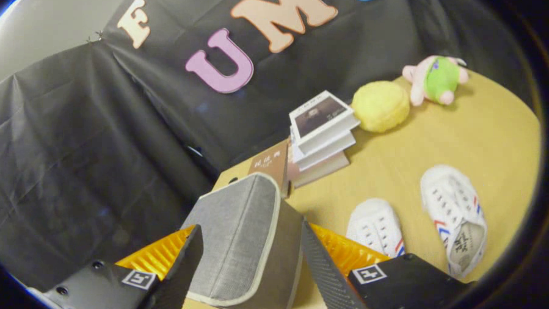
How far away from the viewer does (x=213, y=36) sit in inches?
29.11

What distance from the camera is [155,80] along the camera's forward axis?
0.897 m

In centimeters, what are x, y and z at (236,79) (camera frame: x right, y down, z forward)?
(-17.3, -41.2, 87.8)

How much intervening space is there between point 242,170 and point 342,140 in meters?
0.510

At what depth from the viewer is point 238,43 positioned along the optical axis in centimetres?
75.3

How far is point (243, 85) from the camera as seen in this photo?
0.896 meters

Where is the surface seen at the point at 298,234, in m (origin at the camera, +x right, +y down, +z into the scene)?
(0.049, 0.176, 0.359)

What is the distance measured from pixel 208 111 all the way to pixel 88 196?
30.44 inches

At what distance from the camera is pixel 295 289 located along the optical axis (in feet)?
0.902

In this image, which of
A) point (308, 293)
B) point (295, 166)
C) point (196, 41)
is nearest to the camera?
point (308, 293)

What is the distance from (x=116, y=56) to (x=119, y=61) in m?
0.053

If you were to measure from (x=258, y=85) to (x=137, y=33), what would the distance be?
0.814 meters

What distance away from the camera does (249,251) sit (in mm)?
238

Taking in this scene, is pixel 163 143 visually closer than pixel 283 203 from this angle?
No

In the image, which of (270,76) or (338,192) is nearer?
(338,192)

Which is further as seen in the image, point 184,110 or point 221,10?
point 184,110

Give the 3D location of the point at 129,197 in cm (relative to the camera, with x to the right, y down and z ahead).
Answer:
(-62.1, 22.3, 68.8)

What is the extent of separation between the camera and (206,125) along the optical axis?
3.460 ft

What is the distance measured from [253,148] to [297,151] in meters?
0.579

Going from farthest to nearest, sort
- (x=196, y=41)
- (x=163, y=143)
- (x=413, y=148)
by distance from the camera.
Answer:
(x=163, y=143) → (x=196, y=41) → (x=413, y=148)

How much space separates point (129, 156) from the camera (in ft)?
2.471

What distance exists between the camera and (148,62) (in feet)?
2.779

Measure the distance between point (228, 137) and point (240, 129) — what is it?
9.5cm
